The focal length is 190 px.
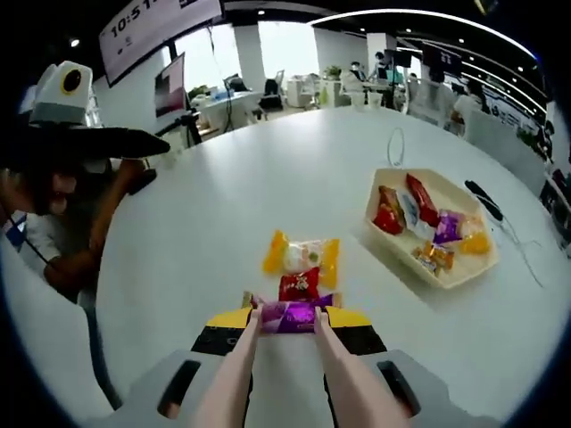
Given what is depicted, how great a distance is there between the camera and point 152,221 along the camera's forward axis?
0.27m

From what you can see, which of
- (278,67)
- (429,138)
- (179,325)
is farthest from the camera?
(278,67)

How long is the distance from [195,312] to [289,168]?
278 mm

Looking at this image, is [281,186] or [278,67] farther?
[278,67]

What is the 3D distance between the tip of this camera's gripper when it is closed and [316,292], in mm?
26

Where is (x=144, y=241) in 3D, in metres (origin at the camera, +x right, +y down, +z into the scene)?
(-0.234, 0.033, 0.239)

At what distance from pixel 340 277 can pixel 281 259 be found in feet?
0.20

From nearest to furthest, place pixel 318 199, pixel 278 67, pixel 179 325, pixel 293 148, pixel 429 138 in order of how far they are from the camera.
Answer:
pixel 179 325 → pixel 318 199 → pixel 293 148 → pixel 429 138 → pixel 278 67

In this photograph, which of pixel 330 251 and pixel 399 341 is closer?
pixel 399 341

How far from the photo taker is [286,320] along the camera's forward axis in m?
0.14

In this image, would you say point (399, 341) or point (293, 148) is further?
point (293, 148)

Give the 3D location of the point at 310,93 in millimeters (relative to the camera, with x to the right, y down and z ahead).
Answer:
(479, -2871, 3522)

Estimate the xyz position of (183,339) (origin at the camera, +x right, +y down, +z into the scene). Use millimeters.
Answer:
(-104, 117, 137)

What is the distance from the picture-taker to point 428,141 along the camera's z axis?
1.407 feet

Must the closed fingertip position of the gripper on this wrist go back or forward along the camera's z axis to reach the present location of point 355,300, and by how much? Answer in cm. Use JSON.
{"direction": "forward", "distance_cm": 2.9}

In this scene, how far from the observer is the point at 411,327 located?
0.13m

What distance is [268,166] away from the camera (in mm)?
352

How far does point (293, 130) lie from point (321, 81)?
365.7cm

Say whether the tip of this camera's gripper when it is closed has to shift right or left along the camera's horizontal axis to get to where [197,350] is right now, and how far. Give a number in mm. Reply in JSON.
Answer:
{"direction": "left", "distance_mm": 47}

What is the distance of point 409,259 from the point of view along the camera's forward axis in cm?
15.2

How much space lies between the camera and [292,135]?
0.46m

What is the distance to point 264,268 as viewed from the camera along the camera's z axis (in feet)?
0.61

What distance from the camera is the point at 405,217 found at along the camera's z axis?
0.18 metres

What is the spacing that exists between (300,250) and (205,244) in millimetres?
123

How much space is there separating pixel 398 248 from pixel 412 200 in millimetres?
109

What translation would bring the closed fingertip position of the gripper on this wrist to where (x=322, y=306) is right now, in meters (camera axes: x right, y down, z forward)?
(0.017, 0.015, 0.015)

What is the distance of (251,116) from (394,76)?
2809 millimetres
